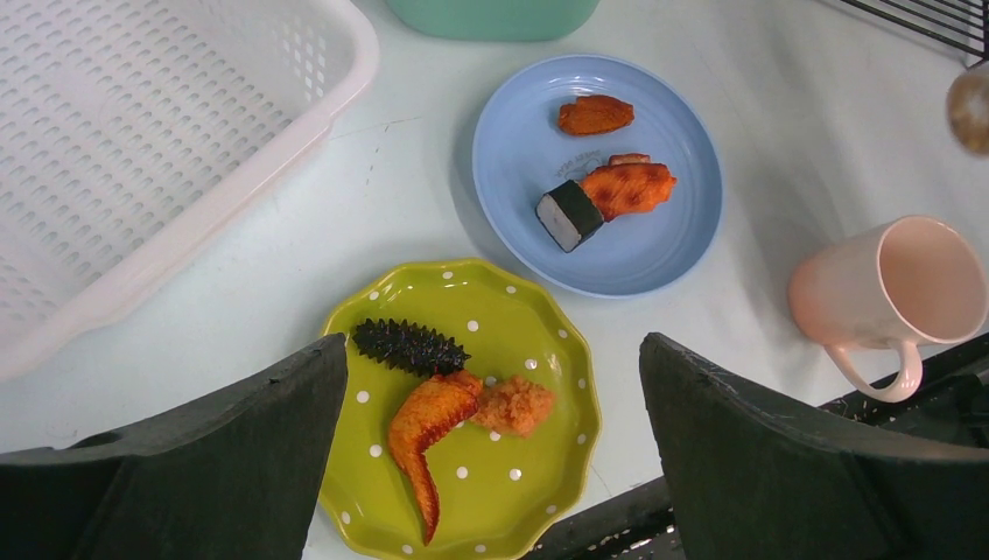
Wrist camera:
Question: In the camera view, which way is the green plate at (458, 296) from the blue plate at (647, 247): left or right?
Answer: left

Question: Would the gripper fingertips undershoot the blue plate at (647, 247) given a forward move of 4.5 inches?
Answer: yes

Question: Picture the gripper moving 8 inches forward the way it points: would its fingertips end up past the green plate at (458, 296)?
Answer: yes

